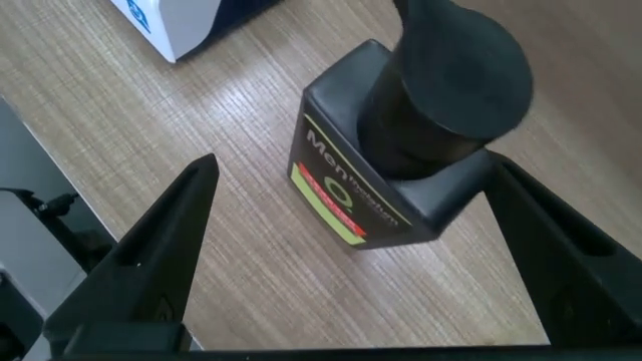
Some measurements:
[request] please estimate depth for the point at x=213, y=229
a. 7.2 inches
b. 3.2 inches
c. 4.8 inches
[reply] a
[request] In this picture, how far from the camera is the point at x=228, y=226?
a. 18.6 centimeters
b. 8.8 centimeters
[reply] a
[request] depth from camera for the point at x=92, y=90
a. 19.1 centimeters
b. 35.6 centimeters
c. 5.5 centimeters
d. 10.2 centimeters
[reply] a
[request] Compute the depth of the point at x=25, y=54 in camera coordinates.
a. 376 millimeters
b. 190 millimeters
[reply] b
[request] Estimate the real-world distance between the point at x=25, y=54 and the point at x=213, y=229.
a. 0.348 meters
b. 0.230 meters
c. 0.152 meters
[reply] c
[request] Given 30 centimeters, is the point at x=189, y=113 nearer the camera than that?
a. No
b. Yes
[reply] b
